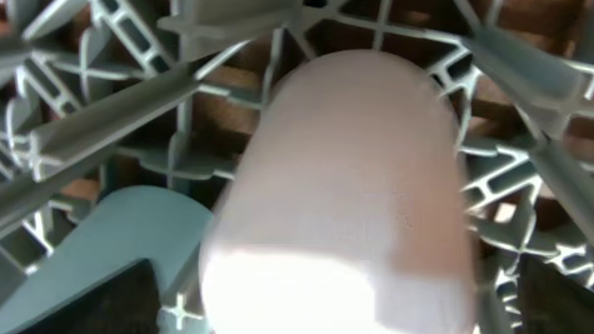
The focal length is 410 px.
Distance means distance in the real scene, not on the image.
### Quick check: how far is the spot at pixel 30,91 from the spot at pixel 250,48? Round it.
10 centimeters

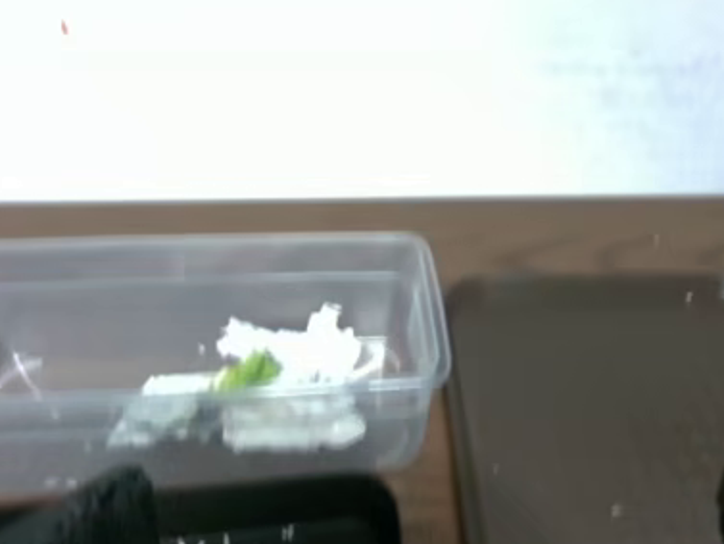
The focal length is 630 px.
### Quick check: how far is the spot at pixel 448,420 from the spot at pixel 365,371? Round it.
7 centimeters

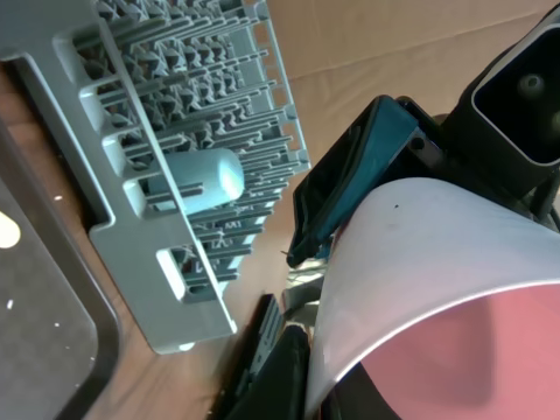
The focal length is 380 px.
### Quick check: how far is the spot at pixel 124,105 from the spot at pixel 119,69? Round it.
3 centimeters

